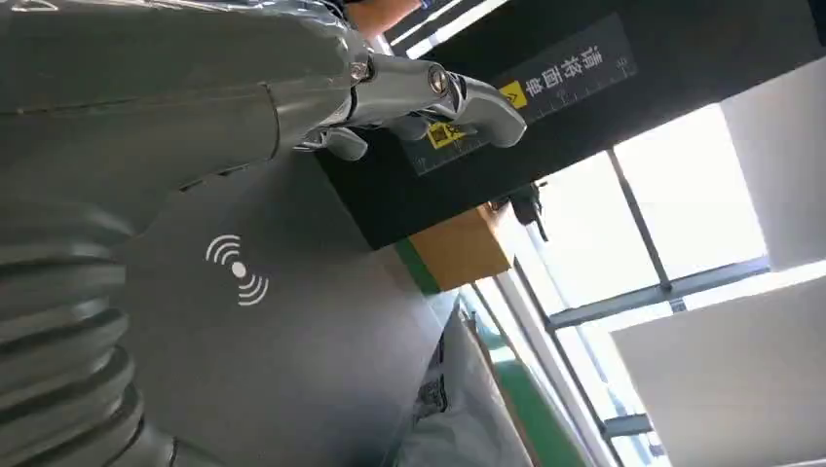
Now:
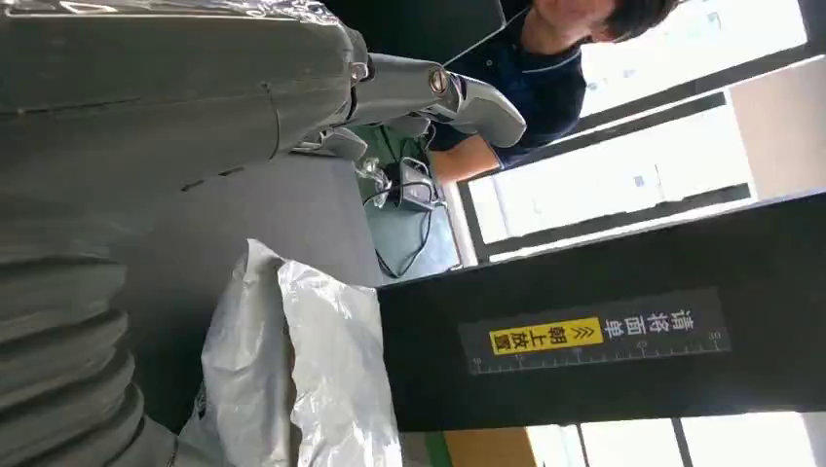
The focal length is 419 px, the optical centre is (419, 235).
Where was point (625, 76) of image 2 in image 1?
out of view
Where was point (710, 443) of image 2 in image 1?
[673, 239]
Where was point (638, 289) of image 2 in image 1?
[548, 39]
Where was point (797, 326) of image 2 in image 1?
[690, 29]
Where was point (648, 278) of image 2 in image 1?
[555, 25]
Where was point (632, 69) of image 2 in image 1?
out of view
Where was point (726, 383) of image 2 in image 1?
[637, 106]
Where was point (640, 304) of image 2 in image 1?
[552, 53]
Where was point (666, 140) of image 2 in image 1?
out of view
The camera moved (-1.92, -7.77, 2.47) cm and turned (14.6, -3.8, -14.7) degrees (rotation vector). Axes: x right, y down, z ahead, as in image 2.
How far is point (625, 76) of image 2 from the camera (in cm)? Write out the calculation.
Same point in image 1: out of view, so can't triangulate
Estimated depth ≈ 205.1 cm
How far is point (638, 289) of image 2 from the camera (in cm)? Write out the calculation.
Same point in image 1: (548, 39)
Lens distortion: small
With the camera's turn undone = (548, 39) rotated by (-14.6, 3.8, 14.7) degrees = (599, 193)
Shift in y = 193 - 289 = -96 px
Pixels from centre = 193 - 235 = -42 px
Depth = (focal length · move down - pixels from centre · move ahead) / shift = (419 · (-7.77) - (-42) · 2.47) / (-96) = (-3255.63 - (-103.74)) / (-96) = -3151.89 / (-96) = 32.8 cm
